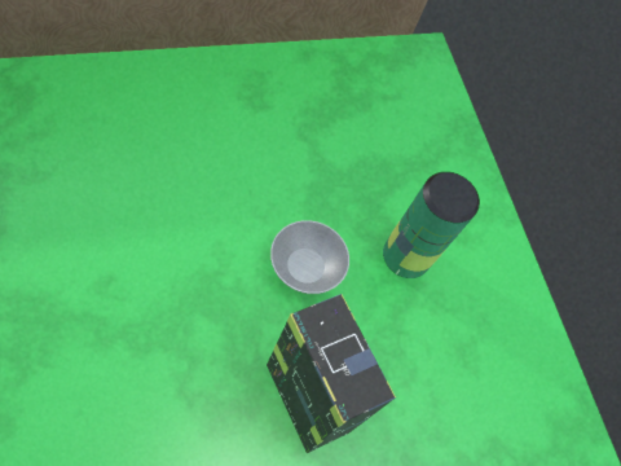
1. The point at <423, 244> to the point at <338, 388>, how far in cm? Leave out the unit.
20
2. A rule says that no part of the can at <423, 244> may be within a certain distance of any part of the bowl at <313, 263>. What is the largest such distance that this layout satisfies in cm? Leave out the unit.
4
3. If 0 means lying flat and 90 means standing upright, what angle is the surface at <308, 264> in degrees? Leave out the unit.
0
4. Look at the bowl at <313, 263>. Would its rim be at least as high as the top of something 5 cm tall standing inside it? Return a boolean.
false
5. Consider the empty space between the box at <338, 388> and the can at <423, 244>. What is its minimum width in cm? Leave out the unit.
12
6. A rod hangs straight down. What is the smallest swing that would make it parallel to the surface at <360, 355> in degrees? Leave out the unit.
90
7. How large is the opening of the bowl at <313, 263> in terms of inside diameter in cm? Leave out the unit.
8
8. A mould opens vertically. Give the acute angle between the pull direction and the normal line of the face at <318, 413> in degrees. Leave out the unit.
90
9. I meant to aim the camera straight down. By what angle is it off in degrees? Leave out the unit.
29
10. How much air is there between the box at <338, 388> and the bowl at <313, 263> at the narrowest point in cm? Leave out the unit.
5
